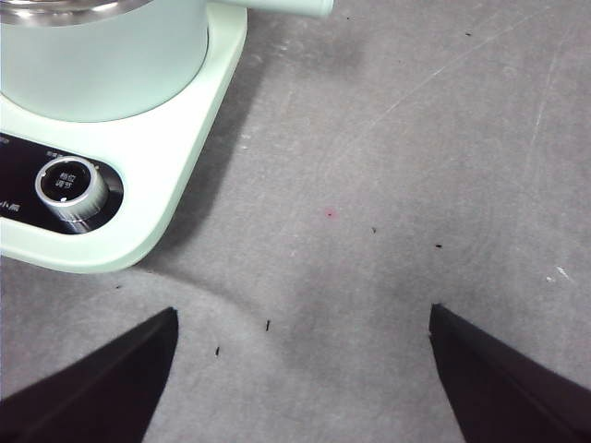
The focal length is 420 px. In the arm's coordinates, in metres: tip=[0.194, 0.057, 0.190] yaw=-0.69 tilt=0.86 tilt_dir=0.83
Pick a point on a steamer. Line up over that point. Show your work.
Steamer: pixel (102, 64)
Going straight down, the gripper lands at: (285, 385)
Error right in the image ≈ -0.111 m
Error up in the image ≈ 0.153 m
Image right, in the arm's axes = (cos(yaw), sin(yaw)) = (cos(-0.69), sin(-0.69)) = (0.771, -0.637)
Image up, in the arm's axes = (-sin(yaw), cos(yaw)) = (0.637, 0.771)
Move = error right * image right + error up * image up = -0.111 * (0.771, -0.637) + 0.153 * (0.637, 0.771) = (0.012, 0.189) m
Goal = tip + move = (0.194, 0.057) + (0.012, 0.189) = (0.206, 0.246) m
Distance to move = sqrt(0.012^2 + 0.189^2) = 0.189 m
Lined up before moving (within 0.02 m)? 0.189 >= 0.02, so no
